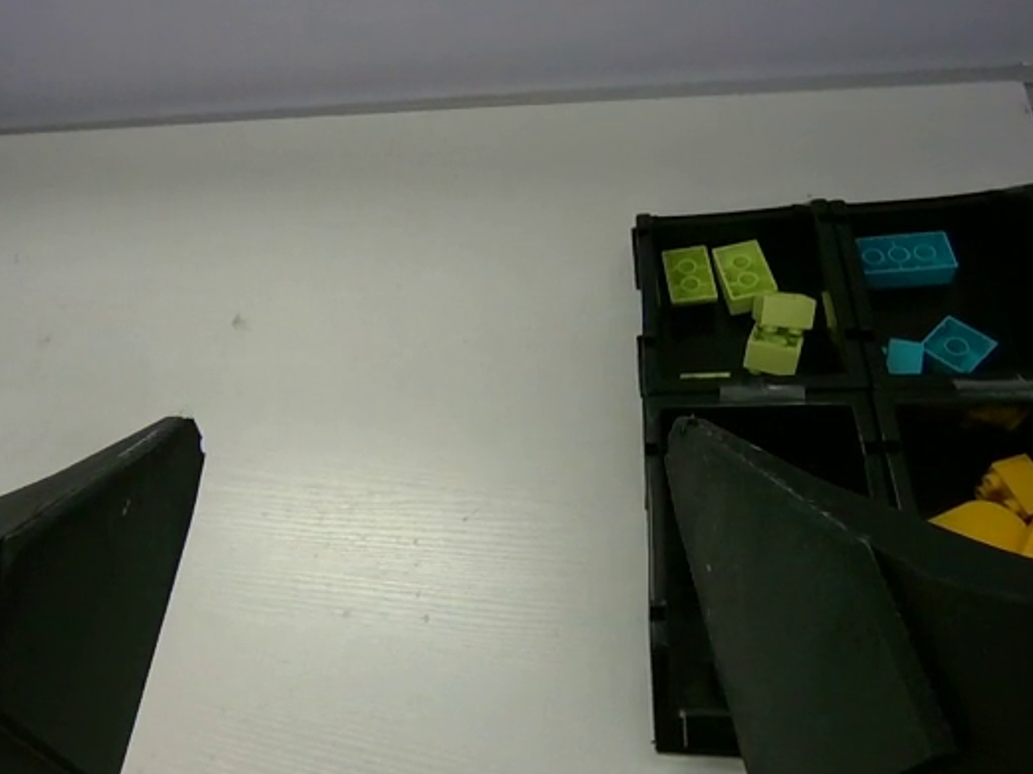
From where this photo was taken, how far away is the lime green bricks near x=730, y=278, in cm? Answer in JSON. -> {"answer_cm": 54.1}
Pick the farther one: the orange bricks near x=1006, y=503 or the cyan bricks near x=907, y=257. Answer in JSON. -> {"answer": "cyan bricks"}
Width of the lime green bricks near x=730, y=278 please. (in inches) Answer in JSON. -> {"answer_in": 1.4}
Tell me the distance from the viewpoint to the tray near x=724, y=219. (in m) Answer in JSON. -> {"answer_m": 0.549}
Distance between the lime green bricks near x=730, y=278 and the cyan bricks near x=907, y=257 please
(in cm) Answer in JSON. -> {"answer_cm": 11.4}
